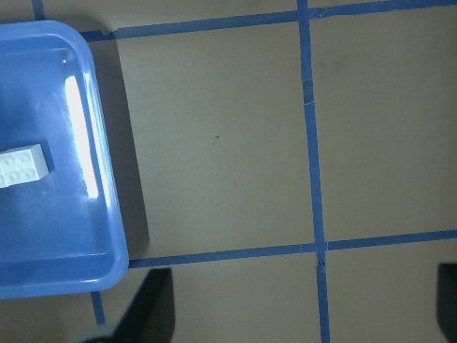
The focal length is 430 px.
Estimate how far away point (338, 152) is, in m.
0.436
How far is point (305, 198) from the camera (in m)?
0.447
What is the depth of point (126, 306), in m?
0.473
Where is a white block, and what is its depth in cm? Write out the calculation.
Position in the image: (18, 165)
Edge pixels: (4, 151), (11, 184)
Size in pixels = √((11 - 4)² + (184 - 151)²) = 34 px
True size ≈ 3.3 cm
Distance = focal length · true size / size in pixels = 430 · 3.3 / 34 = 41.7 cm
